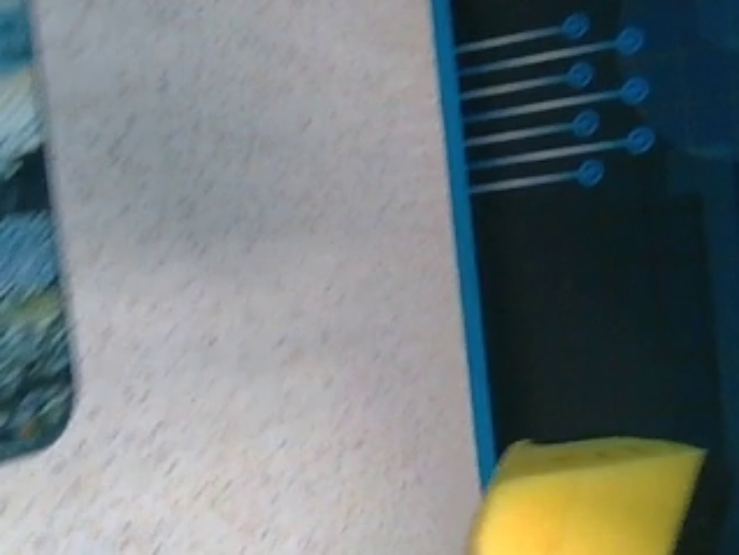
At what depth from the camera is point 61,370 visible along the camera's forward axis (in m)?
0.200

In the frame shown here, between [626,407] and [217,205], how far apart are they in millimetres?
396

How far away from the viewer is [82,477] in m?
0.304

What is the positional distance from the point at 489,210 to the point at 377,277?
21.4cm

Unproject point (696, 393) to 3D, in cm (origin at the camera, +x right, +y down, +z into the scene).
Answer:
(23.9, 8.5, 64.2)

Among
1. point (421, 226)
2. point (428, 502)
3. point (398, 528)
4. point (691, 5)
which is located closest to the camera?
point (398, 528)

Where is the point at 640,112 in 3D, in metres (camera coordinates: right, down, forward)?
(0.201, -0.122, 0.661)

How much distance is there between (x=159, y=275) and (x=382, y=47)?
0.277 metres

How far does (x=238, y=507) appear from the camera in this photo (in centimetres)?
37.9

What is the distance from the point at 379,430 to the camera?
1.665 feet

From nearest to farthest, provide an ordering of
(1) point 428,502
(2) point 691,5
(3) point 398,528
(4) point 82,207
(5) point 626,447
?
(5) point 626,447 < (4) point 82,207 < (3) point 398,528 < (1) point 428,502 < (2) point 691,5

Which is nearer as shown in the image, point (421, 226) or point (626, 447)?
point (626, 447)

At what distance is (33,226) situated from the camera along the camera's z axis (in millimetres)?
197

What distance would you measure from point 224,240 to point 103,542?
13.7 centimetres

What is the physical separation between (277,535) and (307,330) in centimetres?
9.9

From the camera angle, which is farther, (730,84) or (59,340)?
(730,84)

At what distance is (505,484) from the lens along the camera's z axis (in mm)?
167

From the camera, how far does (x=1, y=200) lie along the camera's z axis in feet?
0.625

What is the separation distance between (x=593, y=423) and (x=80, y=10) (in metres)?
0.485

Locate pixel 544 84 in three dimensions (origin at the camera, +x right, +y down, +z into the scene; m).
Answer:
(0.136, -0.148, 0.693)

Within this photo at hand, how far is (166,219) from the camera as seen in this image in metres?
0.359

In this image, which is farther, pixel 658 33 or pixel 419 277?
pixel 658 33

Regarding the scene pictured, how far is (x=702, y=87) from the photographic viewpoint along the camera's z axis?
2.099 ft
